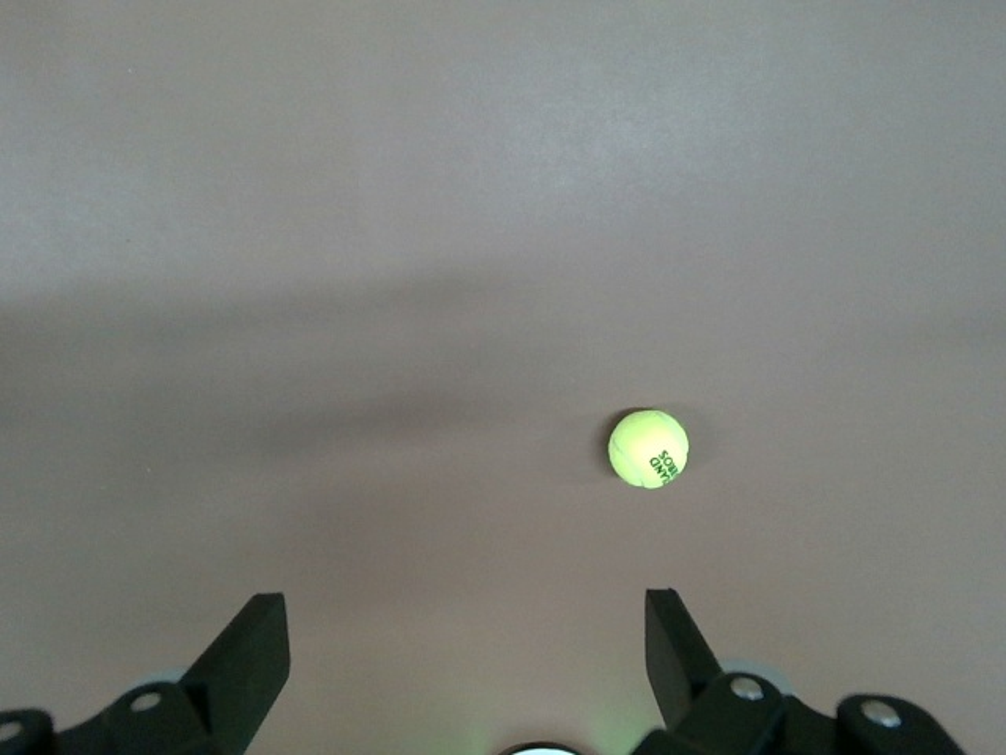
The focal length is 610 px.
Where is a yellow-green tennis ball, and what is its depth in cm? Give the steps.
Location: (648, 447)
Endpoints: (609, 449), (687, 449)
Span in the image = 687 - 609 = 78 px
Physical span ≈ 6.7 cm
Depth = focal length · physical span / span in the image = 610 · 6.7 / 78 = 52.4 cm
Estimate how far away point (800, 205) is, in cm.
51.0
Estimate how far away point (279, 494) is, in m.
0.584
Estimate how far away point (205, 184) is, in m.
0.505
